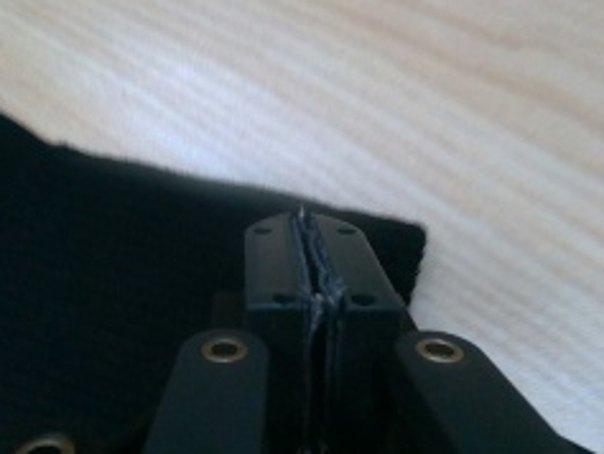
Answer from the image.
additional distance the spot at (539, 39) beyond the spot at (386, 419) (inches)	3.7
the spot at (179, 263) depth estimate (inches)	4.4
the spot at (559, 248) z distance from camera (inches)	5.4
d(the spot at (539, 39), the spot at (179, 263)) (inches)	5.0
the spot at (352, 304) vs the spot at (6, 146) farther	spot at (6, 146)
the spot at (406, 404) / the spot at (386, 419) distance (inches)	0.4
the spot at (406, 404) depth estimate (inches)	2.7
